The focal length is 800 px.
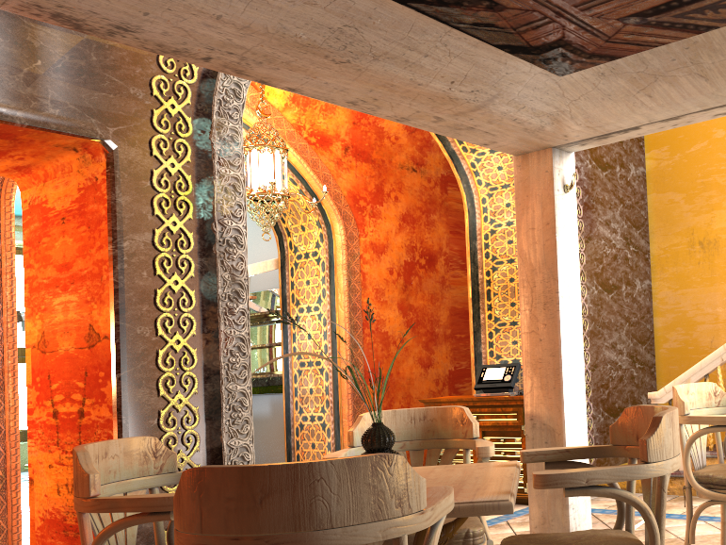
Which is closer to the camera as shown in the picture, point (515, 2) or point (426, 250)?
point (515, 2)

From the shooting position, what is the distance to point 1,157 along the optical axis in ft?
17.0

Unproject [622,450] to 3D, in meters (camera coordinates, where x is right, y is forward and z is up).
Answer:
(1.06, 3.10, -0.72)

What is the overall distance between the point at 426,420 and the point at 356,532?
7.11 feet

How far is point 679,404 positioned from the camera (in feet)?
14.2

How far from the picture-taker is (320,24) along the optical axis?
2736mm

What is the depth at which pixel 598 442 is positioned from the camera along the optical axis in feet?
26.2

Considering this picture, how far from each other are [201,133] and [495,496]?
11.3 ft

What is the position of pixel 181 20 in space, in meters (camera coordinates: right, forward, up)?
(-0.54, 2.64, 0.75)

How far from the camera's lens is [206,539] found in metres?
2.03

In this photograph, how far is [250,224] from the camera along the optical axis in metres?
12.5

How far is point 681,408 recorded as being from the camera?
430 centimetres

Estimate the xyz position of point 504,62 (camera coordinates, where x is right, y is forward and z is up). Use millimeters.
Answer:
(540, 3177, 824)

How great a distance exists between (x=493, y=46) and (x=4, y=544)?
6.27 metres

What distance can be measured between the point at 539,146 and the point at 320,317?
21.4ft

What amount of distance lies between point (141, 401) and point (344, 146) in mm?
6152

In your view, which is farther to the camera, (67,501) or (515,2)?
(67,501)

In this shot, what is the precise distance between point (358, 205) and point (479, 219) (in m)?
2.35

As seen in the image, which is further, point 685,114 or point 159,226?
point 159,226

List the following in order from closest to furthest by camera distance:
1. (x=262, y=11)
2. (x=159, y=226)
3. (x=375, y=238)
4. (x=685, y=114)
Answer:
(x=262, y=11)
(x=685, y=114)
(x=159, y=226)
(x=375, y=238)

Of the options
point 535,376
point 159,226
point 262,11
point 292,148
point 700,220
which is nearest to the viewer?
point 262,11

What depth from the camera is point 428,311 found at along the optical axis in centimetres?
1114

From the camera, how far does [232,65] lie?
9.83ft
